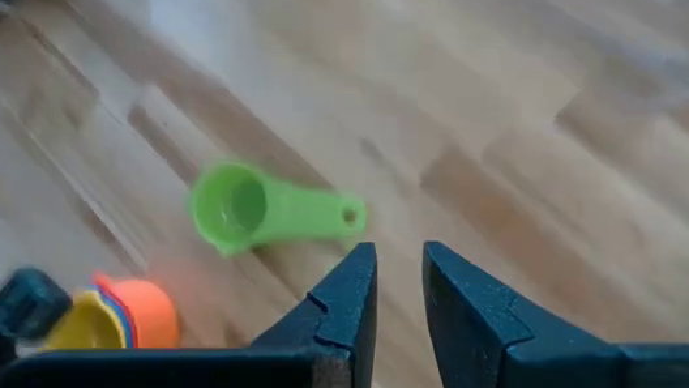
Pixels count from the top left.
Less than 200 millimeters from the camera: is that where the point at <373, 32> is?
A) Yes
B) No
B)
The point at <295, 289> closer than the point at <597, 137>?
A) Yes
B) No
B)
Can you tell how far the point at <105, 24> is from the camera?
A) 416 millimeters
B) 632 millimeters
A)
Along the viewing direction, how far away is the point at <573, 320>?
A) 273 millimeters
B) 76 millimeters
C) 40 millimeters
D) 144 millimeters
A)
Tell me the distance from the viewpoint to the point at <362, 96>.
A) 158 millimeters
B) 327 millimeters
B)
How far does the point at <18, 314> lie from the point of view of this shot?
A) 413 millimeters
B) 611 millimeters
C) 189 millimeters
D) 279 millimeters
D)
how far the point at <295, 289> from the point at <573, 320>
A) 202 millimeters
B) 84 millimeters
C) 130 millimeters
A)
